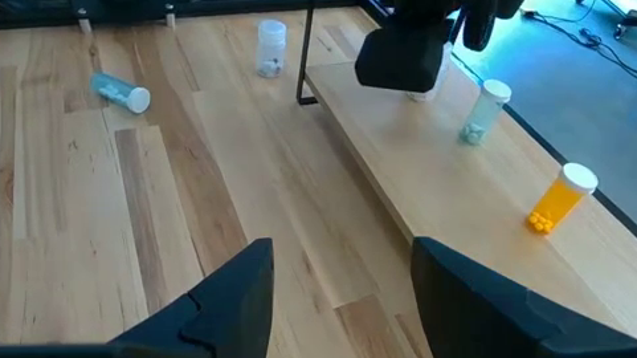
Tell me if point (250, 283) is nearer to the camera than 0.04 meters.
No.
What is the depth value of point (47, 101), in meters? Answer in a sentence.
Looking through the camera, point (47, 101) is about 0.445 meters away.
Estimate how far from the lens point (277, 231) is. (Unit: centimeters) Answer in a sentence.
Seen from the camera, point (277, 231) lies at a depth of 38.0 centimeters.
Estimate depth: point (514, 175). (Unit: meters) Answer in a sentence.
Along the camera's viewing axis, point (514, 175) is 0.412 meters out.
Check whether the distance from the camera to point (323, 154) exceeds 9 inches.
Yes.
